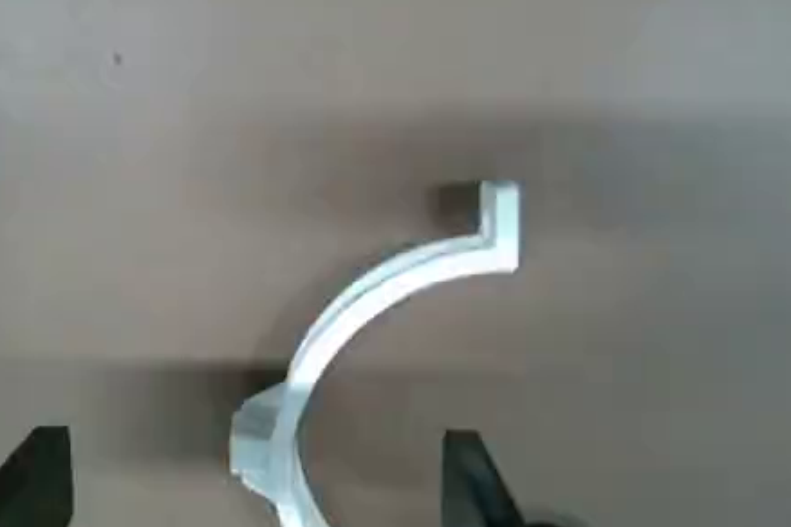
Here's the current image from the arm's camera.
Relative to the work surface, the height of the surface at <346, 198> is 0.0 inches.
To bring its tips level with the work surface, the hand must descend 1.8 inches.
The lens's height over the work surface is 7.6 inches.
